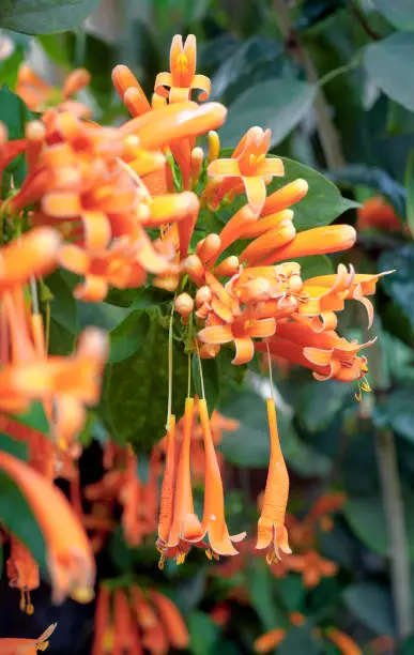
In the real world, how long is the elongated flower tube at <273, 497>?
2.2 in.

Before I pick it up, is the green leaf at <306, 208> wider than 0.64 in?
Yes.

